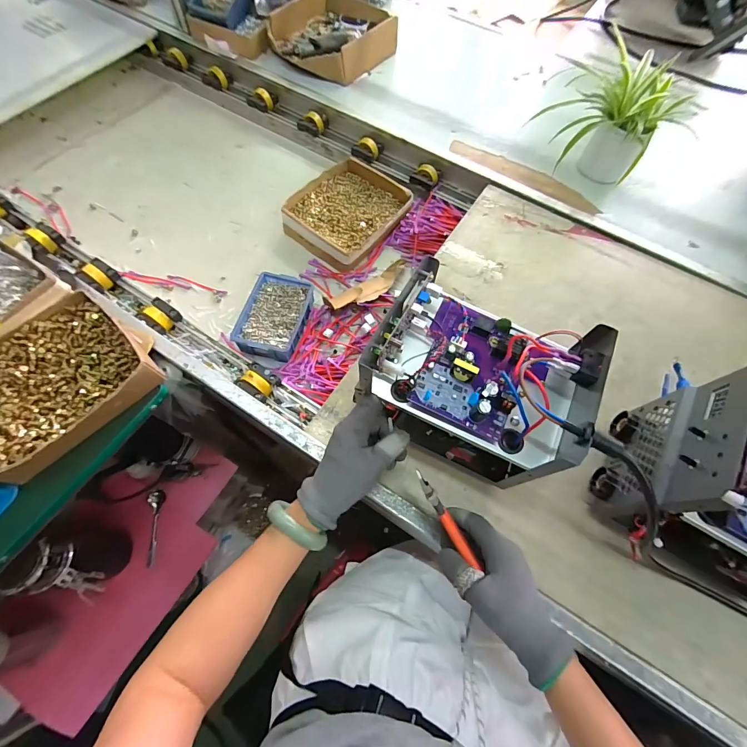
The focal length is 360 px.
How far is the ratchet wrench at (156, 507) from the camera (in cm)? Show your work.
Edges: (160, 488), (147, 567)
True size across the line of sight: about 17.5 cm
Size in the image = sqrt((160 - 147)^2 + (567 - 488)^2) = 80 px
Depth = focal length * true size / size in the image = 360 * 17.5 / 80 = 78.8 cm
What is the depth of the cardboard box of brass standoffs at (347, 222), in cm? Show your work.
Edges: (376, 170), (309, 253)
True size across the line of sight: about 21.8 cm
Size in the image = sqrt((376 - 309)^2 + (253 - 170)^2) = 107 px
Depth = focal length * true size / size in the image = 360 * 21.8 / 107 = 73.3 cm
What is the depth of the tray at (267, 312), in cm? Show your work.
Edges: (290, 276), (257, 356)
True size across the line of sight: about 14.9 cm
Size in the image = sqrt((290 - 257)^2 + (356 - 276)^2) = 87 px
Depth = focal length * true size / size in the image = 360 * 14.9 / 87 = 61.7 cm
